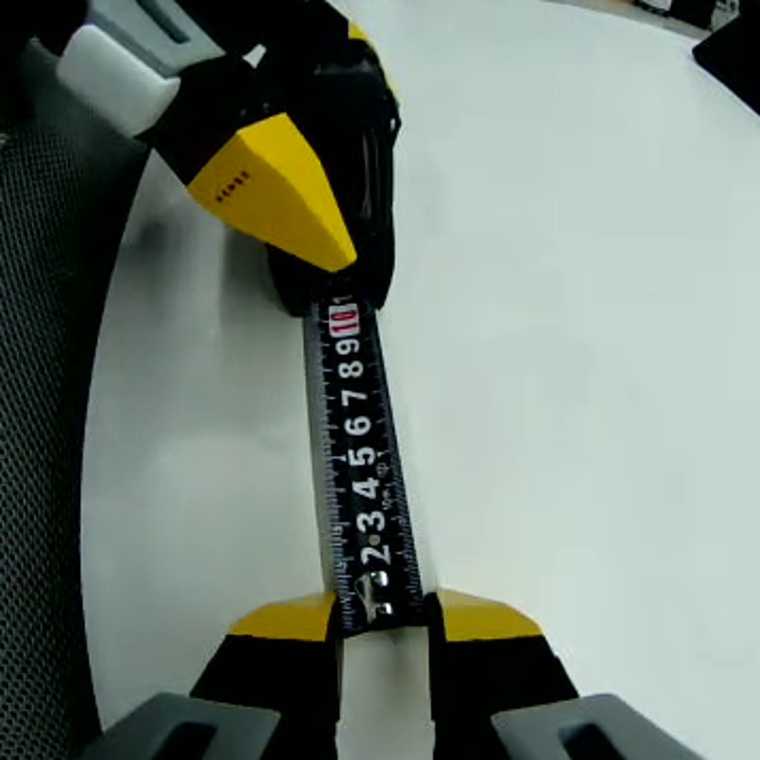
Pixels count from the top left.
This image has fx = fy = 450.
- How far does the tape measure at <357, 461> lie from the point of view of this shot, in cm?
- That's 13.4 cm.
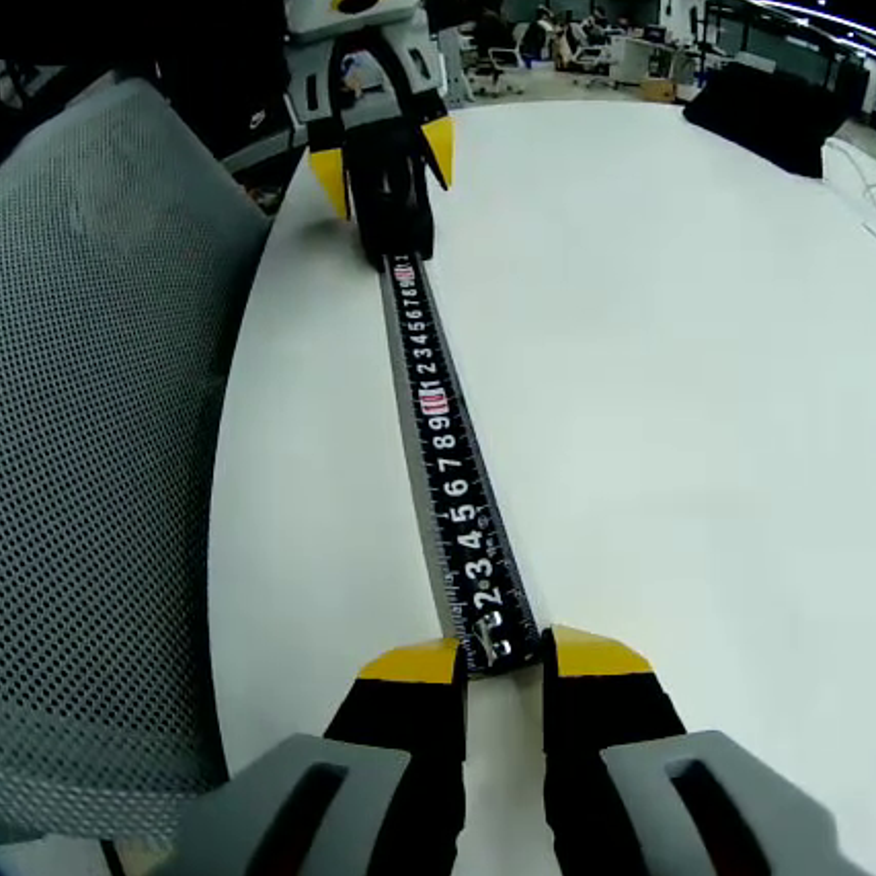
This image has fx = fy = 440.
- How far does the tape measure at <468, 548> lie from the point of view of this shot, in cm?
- That's 13.8 cm.
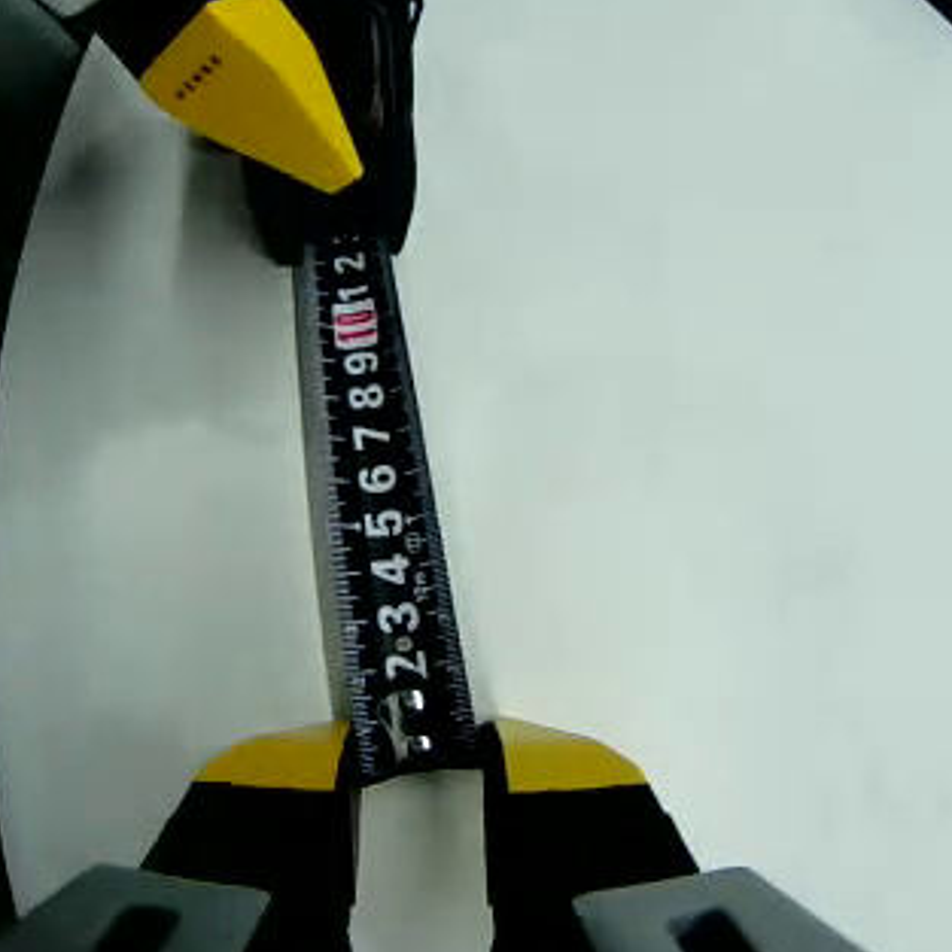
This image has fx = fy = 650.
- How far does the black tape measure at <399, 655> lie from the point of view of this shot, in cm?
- That's 12.2 cm.
